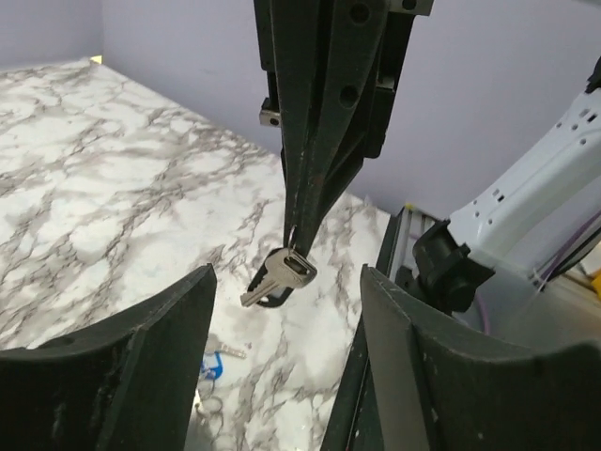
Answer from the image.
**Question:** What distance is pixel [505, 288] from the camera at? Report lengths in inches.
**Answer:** Estimated at 26.1 in.

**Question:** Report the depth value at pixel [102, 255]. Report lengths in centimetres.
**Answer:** Estimated at 41.7 cm.

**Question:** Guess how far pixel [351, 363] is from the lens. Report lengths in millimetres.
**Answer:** Roughly 431 mm.

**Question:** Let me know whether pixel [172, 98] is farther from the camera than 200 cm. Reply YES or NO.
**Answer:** NO

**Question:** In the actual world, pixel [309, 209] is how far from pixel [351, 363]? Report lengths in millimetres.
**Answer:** Around 306 mm.

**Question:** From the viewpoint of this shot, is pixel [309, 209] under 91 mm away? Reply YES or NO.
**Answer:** NO

